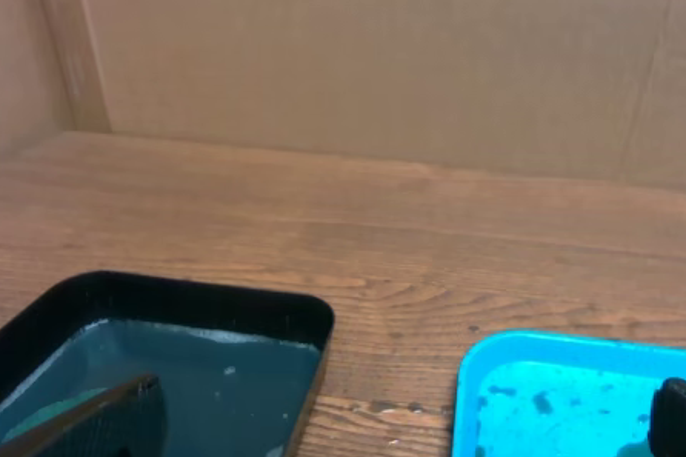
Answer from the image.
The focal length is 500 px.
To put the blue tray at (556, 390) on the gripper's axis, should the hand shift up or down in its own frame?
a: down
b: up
a
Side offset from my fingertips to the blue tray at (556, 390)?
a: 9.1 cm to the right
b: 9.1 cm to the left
a
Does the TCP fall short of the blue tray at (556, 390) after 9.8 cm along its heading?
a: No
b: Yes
b
